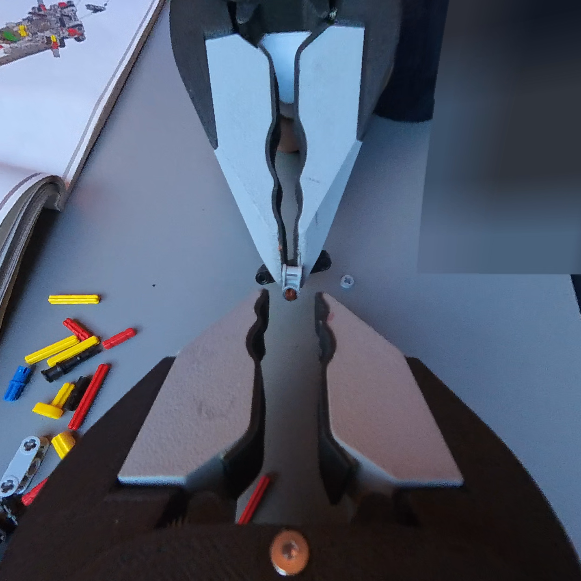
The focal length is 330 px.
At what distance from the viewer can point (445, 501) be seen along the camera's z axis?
5.6 centimetres

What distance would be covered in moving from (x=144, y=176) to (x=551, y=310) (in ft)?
0.91

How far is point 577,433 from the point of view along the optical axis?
0.560 ft

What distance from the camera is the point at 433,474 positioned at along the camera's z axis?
6.1cm

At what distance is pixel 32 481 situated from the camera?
13.3cm

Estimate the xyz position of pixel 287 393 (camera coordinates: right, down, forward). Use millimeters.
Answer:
(-1, 55, 164)

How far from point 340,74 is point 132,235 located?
13.9 cm

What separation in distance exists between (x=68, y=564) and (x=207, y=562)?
0.91 inches

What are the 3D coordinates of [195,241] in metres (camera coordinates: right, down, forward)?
(-0.057, -0.028, 0.203)

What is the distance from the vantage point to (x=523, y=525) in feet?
0.17

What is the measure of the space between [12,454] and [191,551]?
5.66 inches

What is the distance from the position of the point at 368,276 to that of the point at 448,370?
7.2cm

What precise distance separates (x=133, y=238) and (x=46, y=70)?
15.7 cm

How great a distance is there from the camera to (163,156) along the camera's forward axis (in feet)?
0.76

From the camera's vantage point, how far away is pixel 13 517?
0.12 metres

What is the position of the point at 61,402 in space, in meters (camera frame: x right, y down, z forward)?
(-0.105, 0.052, 0.145)

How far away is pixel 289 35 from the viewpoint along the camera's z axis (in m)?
0.16

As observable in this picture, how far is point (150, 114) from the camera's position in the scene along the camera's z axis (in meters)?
0.25
